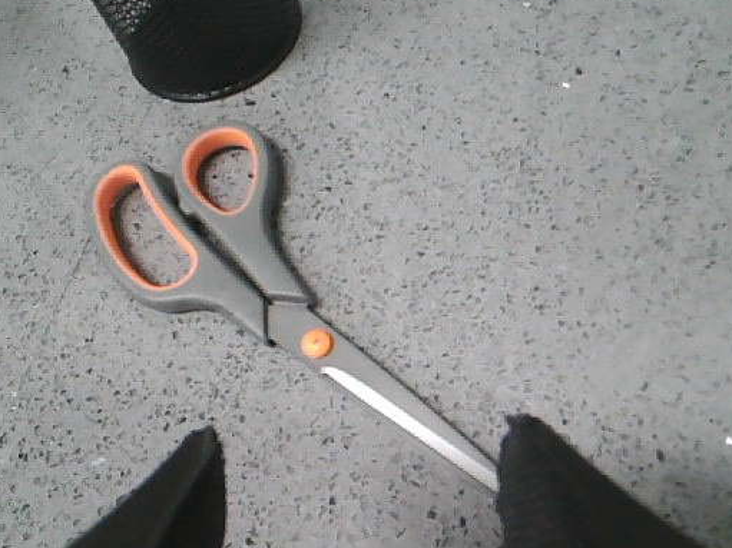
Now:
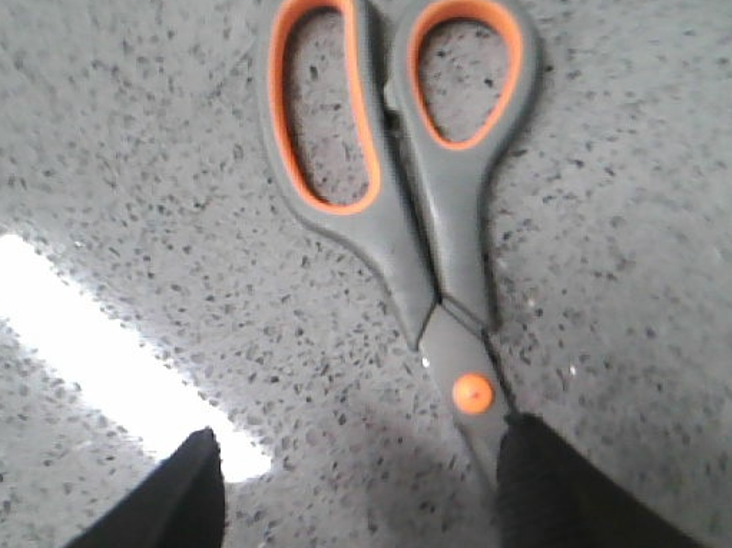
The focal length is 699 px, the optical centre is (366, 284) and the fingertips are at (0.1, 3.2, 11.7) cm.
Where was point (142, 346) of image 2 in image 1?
[79, 451]
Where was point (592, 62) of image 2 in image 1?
[309, 135]
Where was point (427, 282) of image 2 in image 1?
[253, 293]
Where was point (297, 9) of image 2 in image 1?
[108, 193]
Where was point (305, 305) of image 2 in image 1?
[186, 361]
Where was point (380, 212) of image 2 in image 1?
[203, 269]
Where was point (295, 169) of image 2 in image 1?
[140, 278]
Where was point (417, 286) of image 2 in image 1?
[246, 298]
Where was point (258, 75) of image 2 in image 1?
[98, 241]
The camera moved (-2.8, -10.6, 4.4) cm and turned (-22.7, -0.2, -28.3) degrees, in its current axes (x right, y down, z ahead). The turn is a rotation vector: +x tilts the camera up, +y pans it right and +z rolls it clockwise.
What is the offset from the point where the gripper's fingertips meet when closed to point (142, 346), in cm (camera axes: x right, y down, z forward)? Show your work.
Match in image 1: (79, 451)
Lens distortion: small
Without the rotation = (79, 451) rotated by (22.7, 0.2, 28.3) degrees = (98, 21)
Parallax in y = 21 - 346 = -325 px
Pixels from centre = 21 - 284 = -263 px
Depth = (focal length * move down - pixels from centre * move ahead) / parallax = (699 * (-10.6) - (-263) * 4.4) / (-325) = (-7409.4 - (-1157.2)) / (-325) = -6252.2 / (-325) = 19.2 cm
Right of the camera = (x - centre x) * depth / focal length = (142 - 366) * 19.2 / 699 = -6.2 cm
Down from the camera = (y - centre y) * depth / focal length = (346 - 284) * 19.2 / 699 = 1.7 cm
From the fingertips = (right, down, depth) - fingertips = (-6.2, 1.7, 19.2) - (0.1, 3.2, 11.7) = (-6.3, -1.5, 7.5) cm
Between the fingers? no
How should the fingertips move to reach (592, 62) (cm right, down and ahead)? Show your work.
Match in image 1: (309, 135)
Lens distortion: small
Without the rotation = (309, 135) rotated by (22.7, 0.2, 28.3) degrees = (470, -199)
Parallax in y = -199 - 62 = -261 px
Pixels from centre = -199 - 284 = -483 px
Depth = (focal length * move down - pixels from centre * move ahead) / parallax = (699 * (-10.6) - (-483) * 4.4) / (-261) = (-7409.4 - (-2125.2)) / (-261) = -5284.2 / (-261) = 20.2 cm
Right of the camera = (x - centre x) * depth / focal length = (592 - 366) * 20.2 / 699 = 6.5 cm
Down from the camera = (y - centre y) * depth / focal length = (62 - 284) * 20.2 / 699 = -6.4 cm
From the fingertips = (right, down, depth) - fingertips = (6.5, -6.4, 20.2) - (0.1, 3.2, 11.7) = (6.4, -9.6, 8.5) cm
Between the fingers? no
